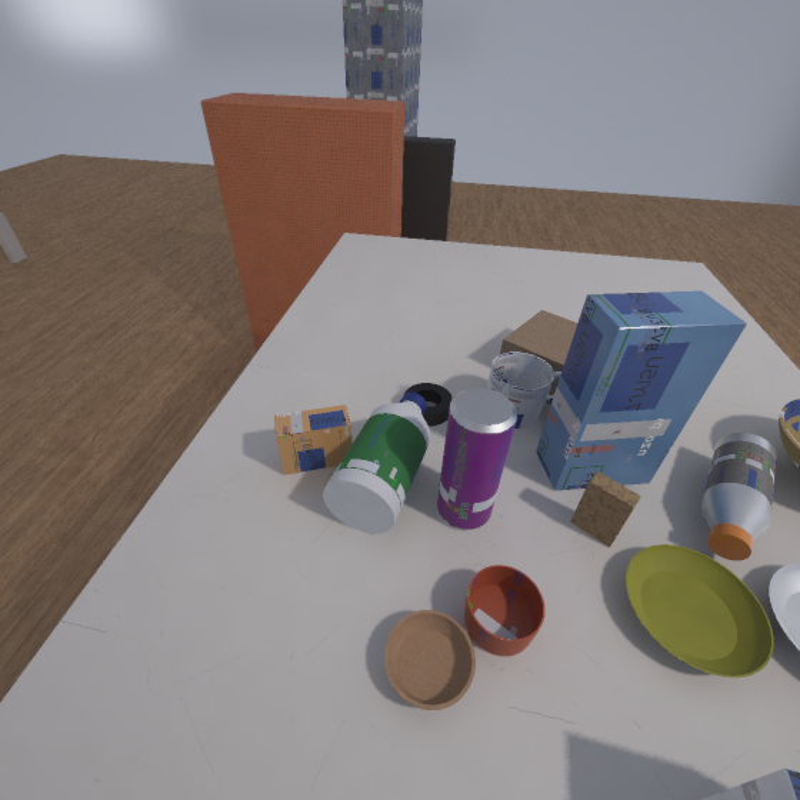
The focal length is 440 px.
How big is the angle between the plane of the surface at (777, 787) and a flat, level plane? 90 degrees
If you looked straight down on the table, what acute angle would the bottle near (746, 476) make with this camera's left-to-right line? 54 degrees
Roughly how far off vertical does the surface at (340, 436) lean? 0 degrees
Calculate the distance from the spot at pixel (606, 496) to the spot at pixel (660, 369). 115 millimetres
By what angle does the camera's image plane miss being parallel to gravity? 40 degrees
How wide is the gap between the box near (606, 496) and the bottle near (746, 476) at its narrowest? 69 millimetres
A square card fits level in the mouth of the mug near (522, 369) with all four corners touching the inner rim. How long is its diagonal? 69 millimetres
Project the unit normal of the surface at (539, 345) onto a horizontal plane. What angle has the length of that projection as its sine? 1 degree
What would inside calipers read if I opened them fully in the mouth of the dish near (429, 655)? 60 millimetres
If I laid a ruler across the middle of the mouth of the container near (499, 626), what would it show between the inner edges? 55 millimetres
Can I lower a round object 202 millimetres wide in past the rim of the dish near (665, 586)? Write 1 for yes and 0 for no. 0
